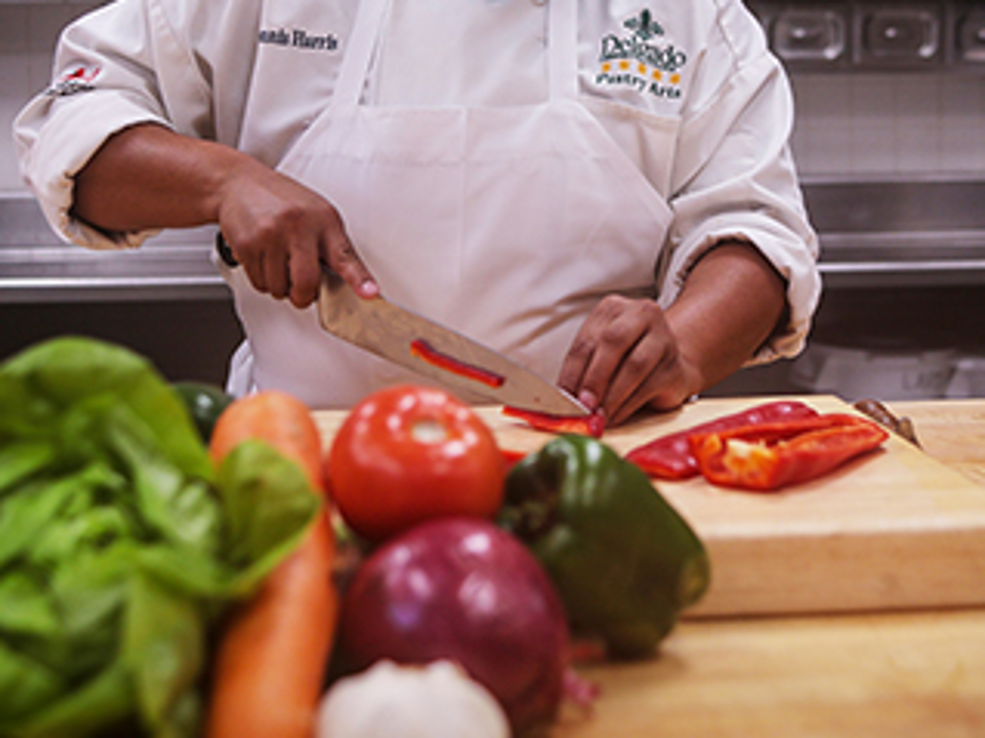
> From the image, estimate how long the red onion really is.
9.2 centimeters
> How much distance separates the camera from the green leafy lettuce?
60.6 centimeters
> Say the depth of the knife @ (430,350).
100.2 centimeters
